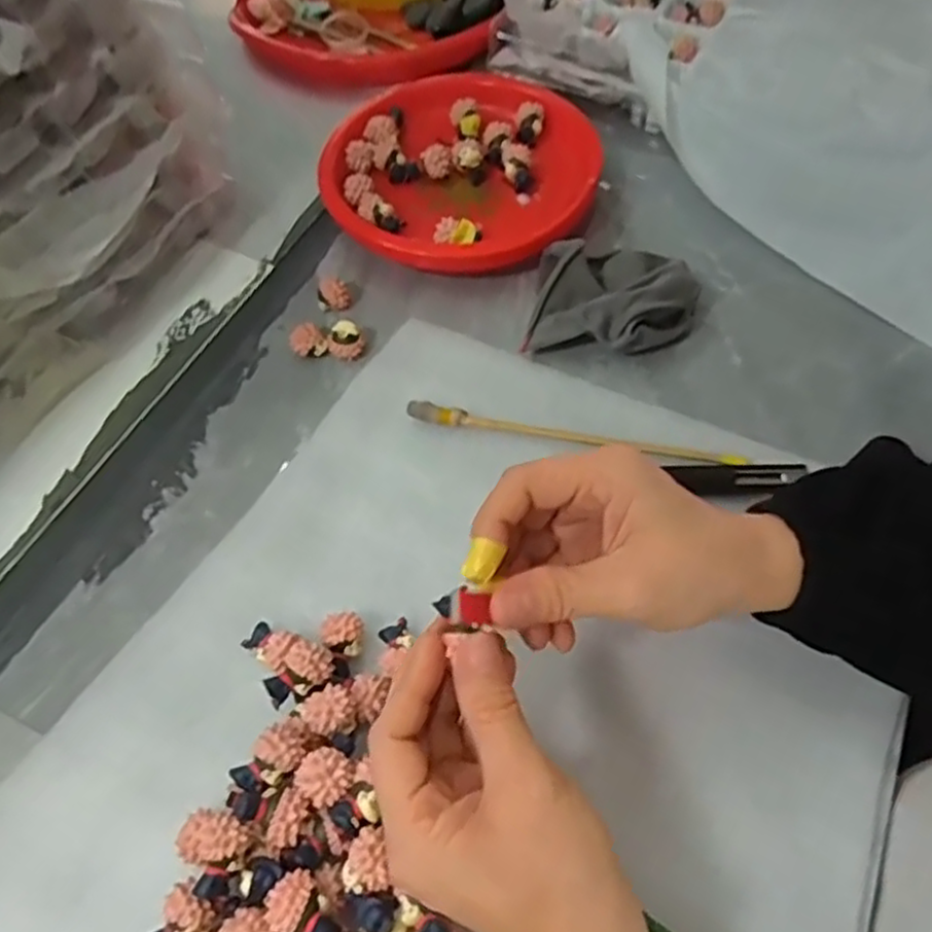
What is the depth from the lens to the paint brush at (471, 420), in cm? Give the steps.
Edge pixels: (408, 403), (749, 464)
Physical size across the view ≈ 18.8 cm
Size in the image = √((749 - 408)² + (464 - 403)²) = 346 px
Focal length ≈ 730 px
Depth = focal length × physical size / size in the image = 730 × 18.8 / 346 = 39.7 cm
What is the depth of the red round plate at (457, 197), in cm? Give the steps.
Edge pixels: (317, 171), (602, 171)
Physical size across the view ≈ 19.2 cm
Size in the image = 602 - 317 = 285 px
Depth = focal length × physical size / size in the image = 730 × 19.2 / 285 = 49.2 cm
